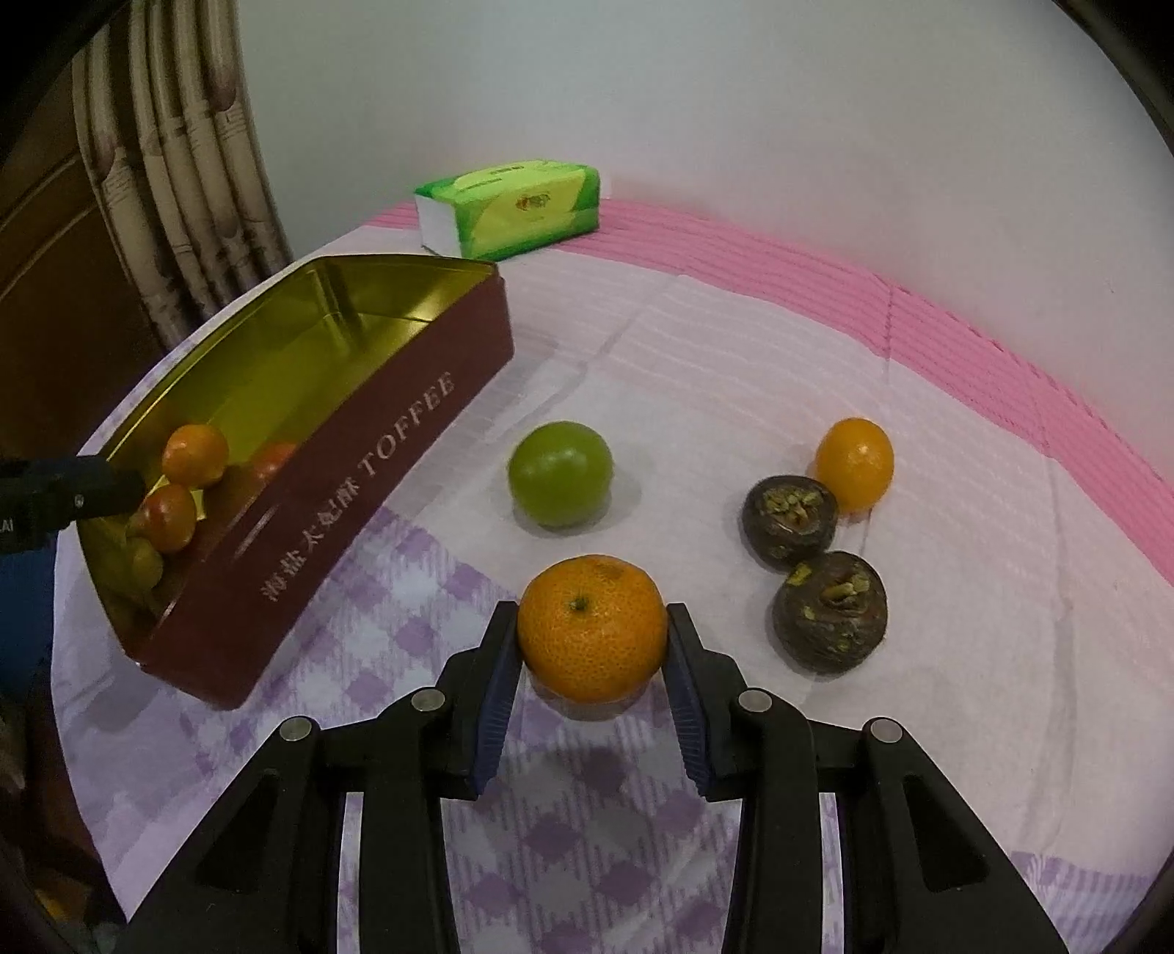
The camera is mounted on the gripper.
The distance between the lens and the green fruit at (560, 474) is 5.8 in.
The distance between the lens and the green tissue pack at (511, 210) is 11.5 in.
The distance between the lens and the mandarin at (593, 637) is 3.9 in.
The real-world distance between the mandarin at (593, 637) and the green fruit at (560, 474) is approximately 2.5 in.
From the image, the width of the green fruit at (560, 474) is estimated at 1.4 in.
